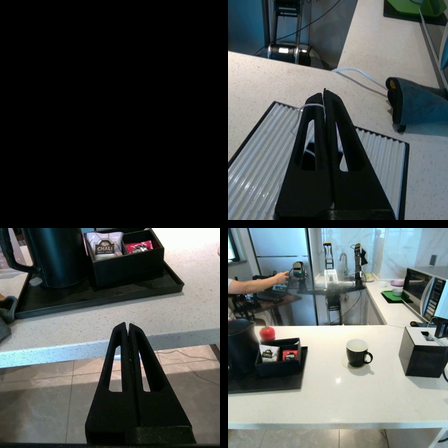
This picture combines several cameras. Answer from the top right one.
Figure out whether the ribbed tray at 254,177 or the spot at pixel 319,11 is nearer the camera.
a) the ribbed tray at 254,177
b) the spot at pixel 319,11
a
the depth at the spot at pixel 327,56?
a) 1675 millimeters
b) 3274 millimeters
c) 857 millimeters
a
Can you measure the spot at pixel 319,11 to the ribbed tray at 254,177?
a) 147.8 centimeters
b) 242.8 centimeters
a
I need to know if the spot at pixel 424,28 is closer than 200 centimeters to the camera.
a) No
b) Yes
b
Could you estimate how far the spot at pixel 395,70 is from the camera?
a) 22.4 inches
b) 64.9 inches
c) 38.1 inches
a
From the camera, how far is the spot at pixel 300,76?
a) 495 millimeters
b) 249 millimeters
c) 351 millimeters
a
